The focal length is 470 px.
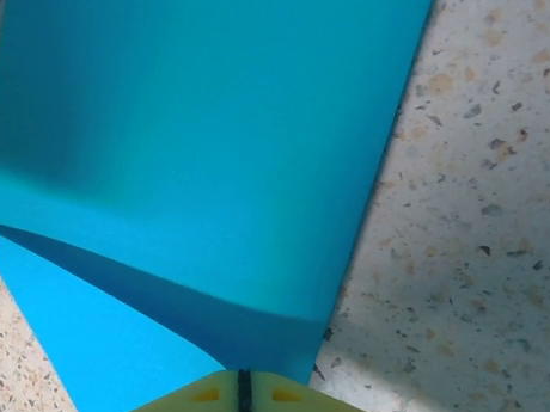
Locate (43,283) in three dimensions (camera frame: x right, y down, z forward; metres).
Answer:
(-0.066, 0.022, 0.128)

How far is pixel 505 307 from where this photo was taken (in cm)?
9.9

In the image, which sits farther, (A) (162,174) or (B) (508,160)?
(A) (162,174)

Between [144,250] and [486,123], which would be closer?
[486,123]

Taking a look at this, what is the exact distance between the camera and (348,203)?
109mm

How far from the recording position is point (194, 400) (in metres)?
0.075

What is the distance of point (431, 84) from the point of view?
4.03 inches

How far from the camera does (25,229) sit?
0.127m

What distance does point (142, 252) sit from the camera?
122 millimetres

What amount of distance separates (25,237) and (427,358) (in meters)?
0.109

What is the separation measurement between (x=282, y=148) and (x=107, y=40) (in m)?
0.057

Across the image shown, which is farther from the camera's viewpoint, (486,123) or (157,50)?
(157,50)

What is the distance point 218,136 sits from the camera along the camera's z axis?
11.6cm

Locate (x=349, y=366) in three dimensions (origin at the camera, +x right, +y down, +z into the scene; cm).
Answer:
(1.8, 3.9, 11.2)

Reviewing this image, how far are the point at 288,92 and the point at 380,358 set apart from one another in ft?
0.215

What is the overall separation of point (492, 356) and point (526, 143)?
4.4 centimetres

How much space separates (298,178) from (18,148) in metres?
0.081

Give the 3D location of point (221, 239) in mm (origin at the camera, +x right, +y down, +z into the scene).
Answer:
(-13, 8, 117)

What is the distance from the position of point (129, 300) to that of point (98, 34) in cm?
7.3

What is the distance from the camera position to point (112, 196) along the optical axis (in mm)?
123

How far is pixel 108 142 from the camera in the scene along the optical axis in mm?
123
